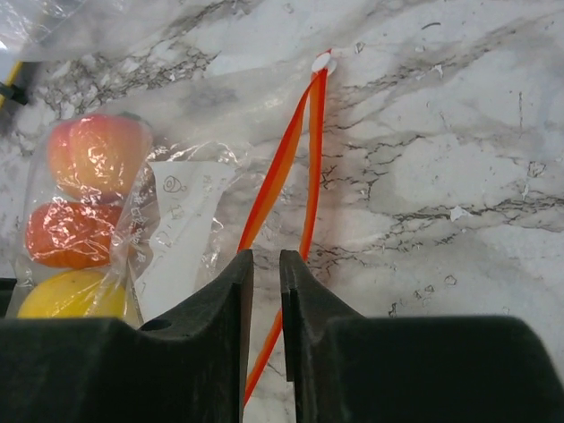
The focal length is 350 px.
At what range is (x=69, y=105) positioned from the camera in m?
0.421

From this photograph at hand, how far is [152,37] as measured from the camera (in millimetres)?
366

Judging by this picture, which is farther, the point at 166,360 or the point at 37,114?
the point at 37,114

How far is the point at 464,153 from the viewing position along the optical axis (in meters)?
0.198

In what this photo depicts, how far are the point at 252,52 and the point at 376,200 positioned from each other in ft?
0.551

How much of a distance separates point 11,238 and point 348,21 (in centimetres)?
45.4

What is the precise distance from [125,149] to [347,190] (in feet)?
0.568

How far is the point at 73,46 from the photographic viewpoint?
1.463 feet

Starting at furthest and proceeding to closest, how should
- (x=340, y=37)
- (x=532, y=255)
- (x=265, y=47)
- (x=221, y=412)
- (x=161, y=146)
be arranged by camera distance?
1. (x=161, y=146)
2. (x=265, y=47)
3. (x=340, y=37)
4. (x=532, y=255)
5. (x=221, y=412)

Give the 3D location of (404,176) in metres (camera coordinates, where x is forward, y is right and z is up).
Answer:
(0.212, 0.074, 0.021)

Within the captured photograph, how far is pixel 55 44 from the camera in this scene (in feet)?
1.549

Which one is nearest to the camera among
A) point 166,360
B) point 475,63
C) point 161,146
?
point 166,360

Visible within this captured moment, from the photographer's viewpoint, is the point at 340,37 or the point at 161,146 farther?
the point at 161,146

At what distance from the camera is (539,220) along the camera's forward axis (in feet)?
0.575

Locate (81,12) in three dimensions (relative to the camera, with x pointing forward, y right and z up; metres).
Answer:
(0.451, -0.258, 0.256)

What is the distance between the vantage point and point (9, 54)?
45.1cm

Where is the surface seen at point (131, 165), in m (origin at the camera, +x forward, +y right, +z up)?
(0.274, -0.118, 0.036)

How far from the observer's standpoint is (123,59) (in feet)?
1.260

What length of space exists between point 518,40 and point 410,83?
0.060 metres

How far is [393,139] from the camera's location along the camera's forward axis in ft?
0.722

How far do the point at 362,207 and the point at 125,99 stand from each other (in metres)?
0.283

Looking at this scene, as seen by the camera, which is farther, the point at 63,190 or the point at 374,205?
the point at 63,190
